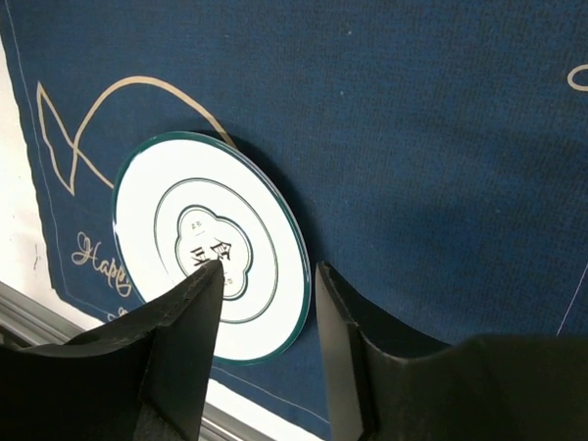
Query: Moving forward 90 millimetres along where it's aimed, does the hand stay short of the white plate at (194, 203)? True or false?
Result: true
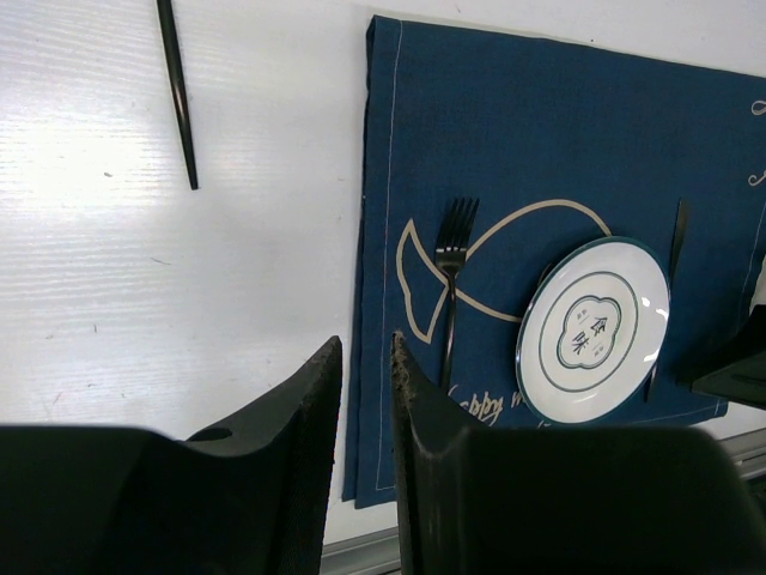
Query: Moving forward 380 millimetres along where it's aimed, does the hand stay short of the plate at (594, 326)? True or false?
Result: false
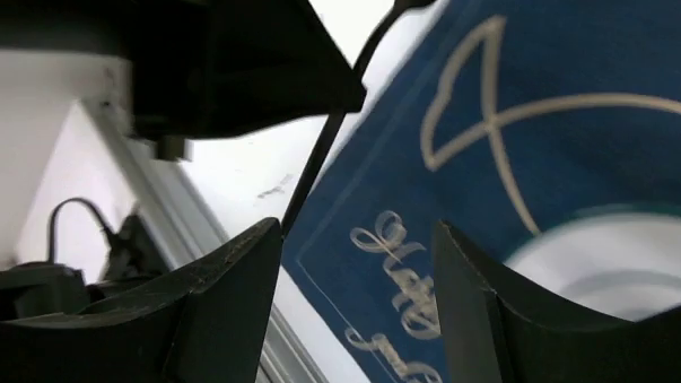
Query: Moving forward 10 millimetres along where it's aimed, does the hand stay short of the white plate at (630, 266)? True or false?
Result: true
